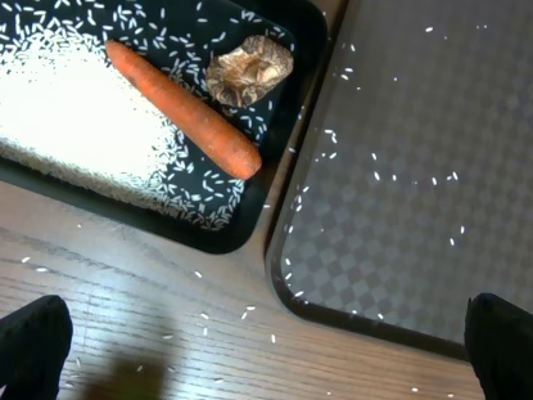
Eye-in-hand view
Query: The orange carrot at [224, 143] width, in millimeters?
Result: 22 millimeters
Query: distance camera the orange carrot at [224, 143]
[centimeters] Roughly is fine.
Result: 29 centimeters
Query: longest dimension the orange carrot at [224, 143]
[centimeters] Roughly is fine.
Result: 13 centimeters
